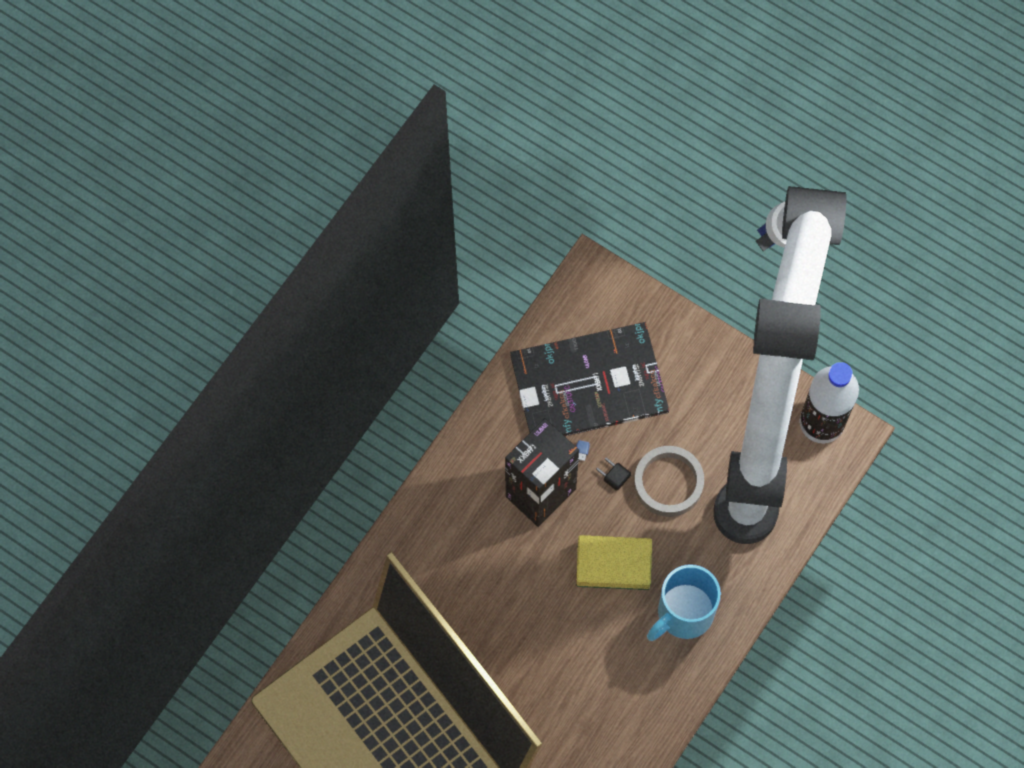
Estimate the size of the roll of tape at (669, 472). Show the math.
Physical size ≈ 9.9 cm
Edges: (669, 446), (669, 516)
Size in pixels = 516 - 446 = 70 px
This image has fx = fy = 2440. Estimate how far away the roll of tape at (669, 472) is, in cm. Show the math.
Depth = focal length * physical size / size in pixels = 2440 * 9.9 / 70 = 345.1 cm
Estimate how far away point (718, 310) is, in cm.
417.7
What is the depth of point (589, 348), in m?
3.435
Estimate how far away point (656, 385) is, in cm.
341.7
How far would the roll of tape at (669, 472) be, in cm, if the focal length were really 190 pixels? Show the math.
Depth = focal length * physical size / size in pixels = 190 * 9.9 / 70 = 26.9 cm
